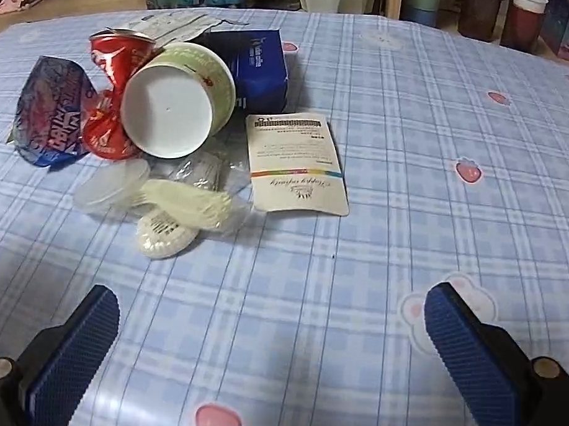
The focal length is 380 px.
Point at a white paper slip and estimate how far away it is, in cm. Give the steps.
Position in the image: (295, 164)
Opposite edges: (250, 168), (339, 163)
Span in pixels = √((339 - 250)² + (168 - 163)²) = 89 px
Real span ≈ 6.9 cm
Depth = focal length · real span / span in pixels = 380 · 6.9 / 89 = 29.5 cm
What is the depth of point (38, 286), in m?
0.224
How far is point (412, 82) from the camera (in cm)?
40.3
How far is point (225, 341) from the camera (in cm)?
20.4
